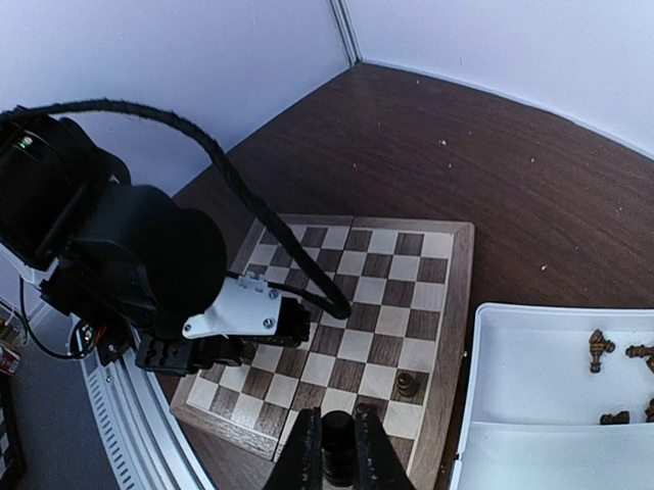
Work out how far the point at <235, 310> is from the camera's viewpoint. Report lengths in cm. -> About 23.9 cm from the camera.
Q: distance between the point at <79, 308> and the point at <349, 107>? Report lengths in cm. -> That's roughly 58.6 cm.
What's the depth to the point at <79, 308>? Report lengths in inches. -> Close to 16.3 in.
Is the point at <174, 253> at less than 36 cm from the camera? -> Yes
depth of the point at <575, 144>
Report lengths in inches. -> It's about 16.6 in away.
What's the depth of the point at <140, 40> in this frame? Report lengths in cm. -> I'd estimate 48.9 cm.
